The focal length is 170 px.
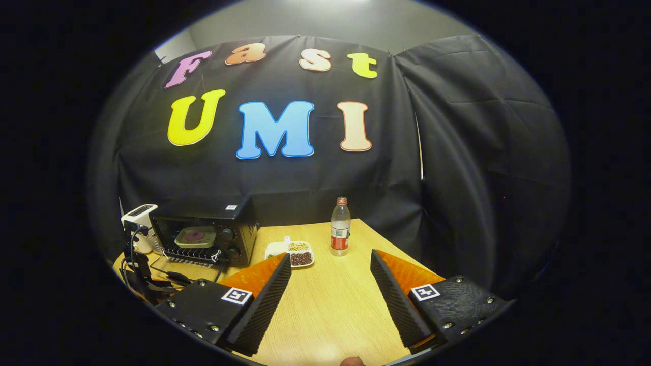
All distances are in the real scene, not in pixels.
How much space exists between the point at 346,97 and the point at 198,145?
0.708 metres

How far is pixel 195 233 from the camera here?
38.3cm

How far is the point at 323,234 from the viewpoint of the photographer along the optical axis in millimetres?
628

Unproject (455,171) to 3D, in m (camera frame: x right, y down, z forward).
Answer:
(0.583, -0.081, 0.562)

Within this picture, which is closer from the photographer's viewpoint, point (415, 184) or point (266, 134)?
point (266, 134)

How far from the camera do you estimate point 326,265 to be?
436mm

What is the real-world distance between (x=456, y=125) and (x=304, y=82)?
0.734 metres

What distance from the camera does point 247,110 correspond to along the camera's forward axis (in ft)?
1.799

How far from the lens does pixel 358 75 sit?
2.131ft

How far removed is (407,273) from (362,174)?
649mm

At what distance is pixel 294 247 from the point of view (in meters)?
0.514

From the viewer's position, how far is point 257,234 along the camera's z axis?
59.9cm

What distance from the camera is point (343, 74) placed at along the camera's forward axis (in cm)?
63.0

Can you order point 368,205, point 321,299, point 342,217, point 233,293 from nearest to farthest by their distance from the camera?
point 233,293
point 321,299
point 342,217
point 368,205

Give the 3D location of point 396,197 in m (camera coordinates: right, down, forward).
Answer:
(0.352, 0.064, 0.762)

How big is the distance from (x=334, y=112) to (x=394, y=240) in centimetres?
79.1

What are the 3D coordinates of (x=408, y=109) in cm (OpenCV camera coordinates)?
(44.4, -47.8, 71.5)

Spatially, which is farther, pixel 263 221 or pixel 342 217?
pixel 263 221

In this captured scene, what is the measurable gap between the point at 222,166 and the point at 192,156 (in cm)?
17.1

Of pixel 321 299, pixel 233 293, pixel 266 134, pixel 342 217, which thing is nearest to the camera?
pixel 233 293

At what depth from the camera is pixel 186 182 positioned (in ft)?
1.739

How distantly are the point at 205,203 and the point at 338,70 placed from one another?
884mm

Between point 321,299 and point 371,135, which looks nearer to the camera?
point 321,299
